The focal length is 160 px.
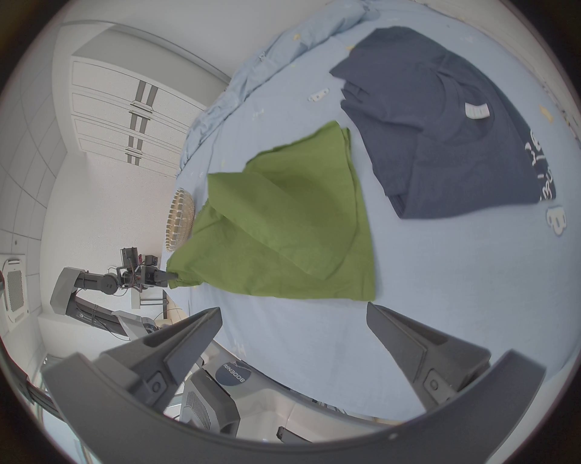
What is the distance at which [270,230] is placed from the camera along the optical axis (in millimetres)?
189

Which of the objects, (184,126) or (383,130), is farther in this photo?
(184,126)

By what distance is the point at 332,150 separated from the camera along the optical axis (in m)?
0.206

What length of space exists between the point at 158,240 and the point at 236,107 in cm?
300.9

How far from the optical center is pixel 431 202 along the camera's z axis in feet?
0.398

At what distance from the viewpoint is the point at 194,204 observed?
60.2cm

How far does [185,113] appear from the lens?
102.9 cm

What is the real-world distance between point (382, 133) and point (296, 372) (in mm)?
375

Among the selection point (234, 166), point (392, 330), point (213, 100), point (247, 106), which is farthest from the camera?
point (213, 100)

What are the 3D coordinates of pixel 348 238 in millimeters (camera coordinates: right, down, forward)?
(71, 7, 183)

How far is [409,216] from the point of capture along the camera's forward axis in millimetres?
137

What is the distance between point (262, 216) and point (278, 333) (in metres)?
0.191

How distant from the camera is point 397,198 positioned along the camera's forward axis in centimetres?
15.3

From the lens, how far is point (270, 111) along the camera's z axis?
37.2 centimetres

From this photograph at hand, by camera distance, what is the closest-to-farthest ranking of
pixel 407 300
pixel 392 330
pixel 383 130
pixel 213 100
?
pixel 392 330 → pixel 407 300 → pixel 383 130 → pixel 213 100

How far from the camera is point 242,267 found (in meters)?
0.279

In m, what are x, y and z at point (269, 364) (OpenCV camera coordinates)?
(-0.037, 0.237, 0.230)

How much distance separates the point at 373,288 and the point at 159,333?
18.4 centimetres

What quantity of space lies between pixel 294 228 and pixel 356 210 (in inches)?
3.17

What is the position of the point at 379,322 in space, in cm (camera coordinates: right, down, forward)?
(5.0, 5.0, 7.2)

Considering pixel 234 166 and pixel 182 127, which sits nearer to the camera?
pixel 234 166

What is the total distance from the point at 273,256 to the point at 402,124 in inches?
10.46
